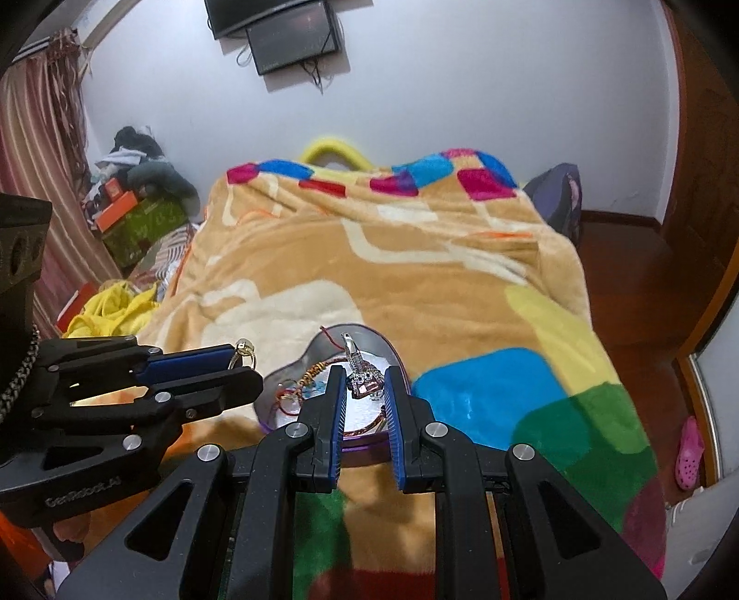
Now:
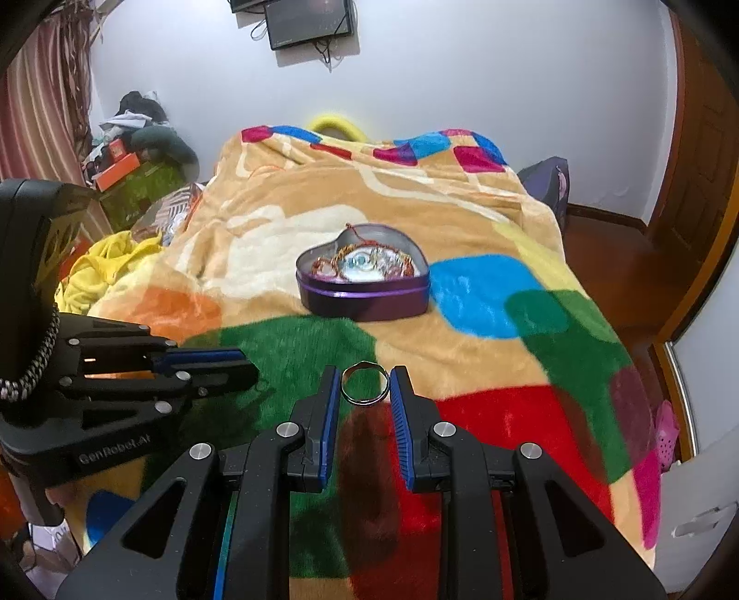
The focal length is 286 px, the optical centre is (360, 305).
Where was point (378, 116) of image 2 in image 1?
[377, 136]
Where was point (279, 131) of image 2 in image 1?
[266, 169]
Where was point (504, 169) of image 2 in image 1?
[514, 193]
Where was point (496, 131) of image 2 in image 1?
[498, 144]
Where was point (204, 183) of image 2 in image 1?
[199, 225]
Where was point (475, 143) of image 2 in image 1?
[480, 165]
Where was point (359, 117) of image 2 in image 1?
[357, 139]
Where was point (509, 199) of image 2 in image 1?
[524, 239]
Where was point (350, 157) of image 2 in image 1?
[344, 193]
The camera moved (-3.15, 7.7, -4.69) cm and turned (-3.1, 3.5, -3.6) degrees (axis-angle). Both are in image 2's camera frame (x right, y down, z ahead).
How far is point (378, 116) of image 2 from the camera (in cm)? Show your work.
Same point in image 1: (377, 136)
Lens distortion: too large to triangulate
Depth by eye ~ 117.8 cm
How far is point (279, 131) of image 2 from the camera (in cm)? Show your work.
Same point in image 1: (266, 169)
Lens distortion: too large to triangulate
Depth by eye ~ 62.9 cm
